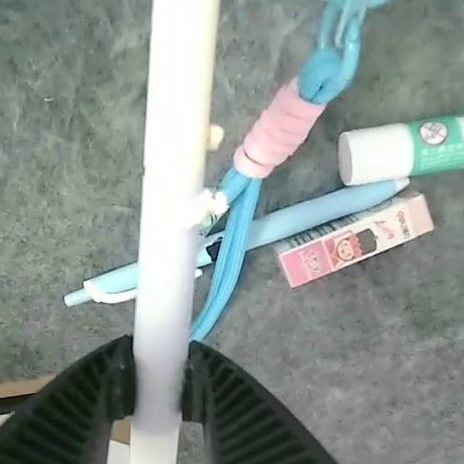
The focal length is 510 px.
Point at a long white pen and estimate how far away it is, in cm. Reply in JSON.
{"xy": [172, 207], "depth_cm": 11.0}
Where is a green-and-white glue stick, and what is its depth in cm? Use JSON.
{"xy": [446, 141], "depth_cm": 18.5}
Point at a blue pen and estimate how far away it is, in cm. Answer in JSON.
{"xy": [309, 223], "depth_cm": 20.3}
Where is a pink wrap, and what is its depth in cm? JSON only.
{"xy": [288, 114], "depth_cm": 15.3}
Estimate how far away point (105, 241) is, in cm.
21.5
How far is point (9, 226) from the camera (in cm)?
21.2
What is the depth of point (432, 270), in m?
0.22
